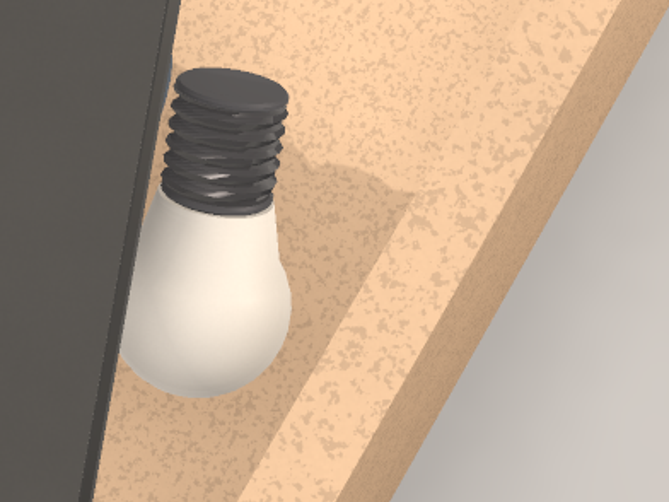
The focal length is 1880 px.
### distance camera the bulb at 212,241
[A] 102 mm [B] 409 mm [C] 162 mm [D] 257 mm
[B]

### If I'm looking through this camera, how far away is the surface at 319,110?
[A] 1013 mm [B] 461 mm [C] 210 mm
[B]

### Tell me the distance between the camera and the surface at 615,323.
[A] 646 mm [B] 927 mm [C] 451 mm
[C]

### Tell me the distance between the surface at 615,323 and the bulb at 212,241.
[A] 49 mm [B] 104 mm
[B]

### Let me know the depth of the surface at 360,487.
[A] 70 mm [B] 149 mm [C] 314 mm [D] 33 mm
[C]

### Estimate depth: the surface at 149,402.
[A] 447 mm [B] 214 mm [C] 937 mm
[A]

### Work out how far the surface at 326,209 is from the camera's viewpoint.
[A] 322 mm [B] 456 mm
[B]

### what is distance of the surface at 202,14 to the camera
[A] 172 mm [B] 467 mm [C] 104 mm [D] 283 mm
[B]

